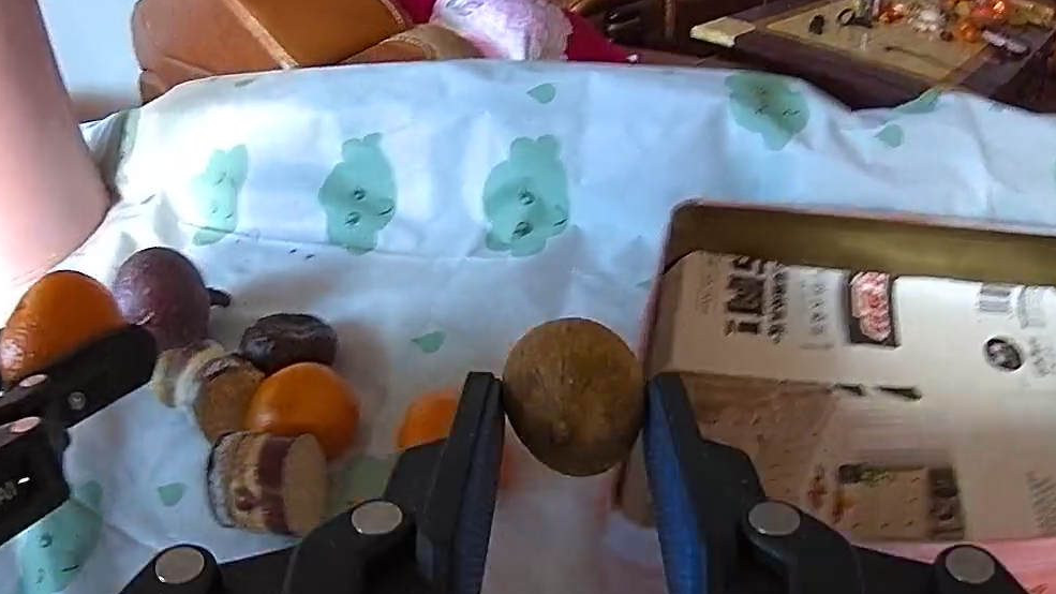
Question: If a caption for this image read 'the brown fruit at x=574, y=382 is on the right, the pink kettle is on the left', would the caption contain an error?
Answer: no

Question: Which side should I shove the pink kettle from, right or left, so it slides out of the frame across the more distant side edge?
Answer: left

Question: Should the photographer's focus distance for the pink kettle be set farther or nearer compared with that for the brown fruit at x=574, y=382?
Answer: farther

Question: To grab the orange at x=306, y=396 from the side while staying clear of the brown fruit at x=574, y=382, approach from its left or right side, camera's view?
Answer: left

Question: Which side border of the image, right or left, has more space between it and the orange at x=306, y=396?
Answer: right

